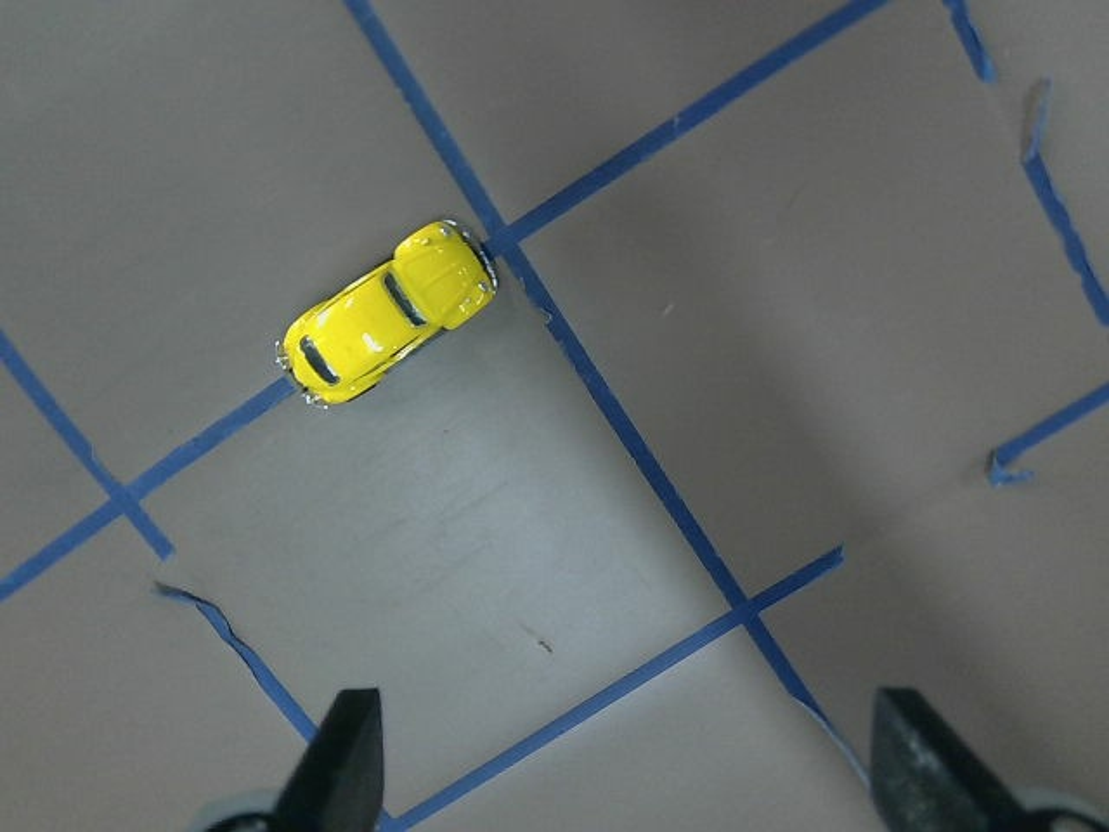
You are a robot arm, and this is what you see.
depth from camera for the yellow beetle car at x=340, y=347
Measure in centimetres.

35.5cm.

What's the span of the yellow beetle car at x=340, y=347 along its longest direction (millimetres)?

106mm.

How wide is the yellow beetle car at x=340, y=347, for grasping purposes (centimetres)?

3.9cm.

